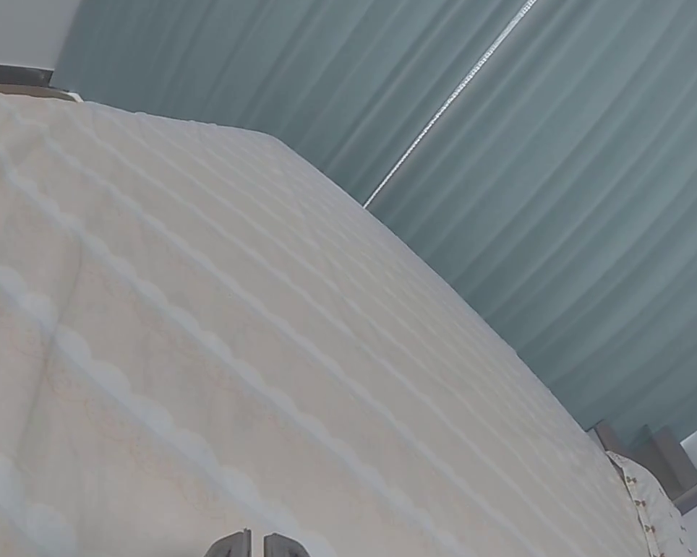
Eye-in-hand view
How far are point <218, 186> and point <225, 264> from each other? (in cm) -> 19.6 centimetres
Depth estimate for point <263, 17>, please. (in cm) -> 130.3 centimetres
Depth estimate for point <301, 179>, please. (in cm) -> 84.7 centimetres
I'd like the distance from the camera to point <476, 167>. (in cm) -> 130.2 centimetres
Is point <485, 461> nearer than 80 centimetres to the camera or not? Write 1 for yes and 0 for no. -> 1
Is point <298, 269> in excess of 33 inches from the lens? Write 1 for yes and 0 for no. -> 0
